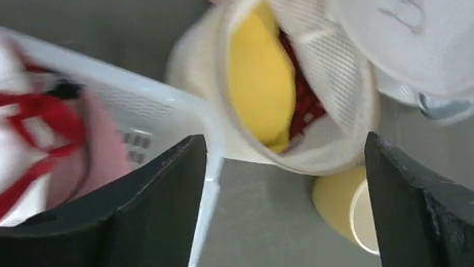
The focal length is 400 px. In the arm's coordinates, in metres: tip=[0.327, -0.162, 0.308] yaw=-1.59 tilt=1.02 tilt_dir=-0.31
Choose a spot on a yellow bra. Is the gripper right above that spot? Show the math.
Yellow bra: pixel (255, 77)
Where the gripper would land: (172, 134)
Error right in the picture ≈ 0.054 m
Error up in the picture ≈ 0.048 m
Picture right, in the arm's axes = (cos(yaw), sin(yaw)) = (cos(-1.59), sin(-1.59)) = (-0.019, -1.000)
Picture up, in the arm's axes = (-sin(yaw), cos(yaw)) = (1.000, -0.019)
Move = error right × picture right + error up × picture up = 0.054 × (-0.019, -1.000) + 0.048 × (1.000, -0.019) = (0.047, -0.055) m
Target = tip + move = (0.327, -0.162) + (0.047, -0.055) = (0.374, -0.217) m
Distance to move = √(0.047² + (-0.055)²) = 0.072 m
Lined up (within 0.02 m)? 0.072 ≥ 0.02, so no
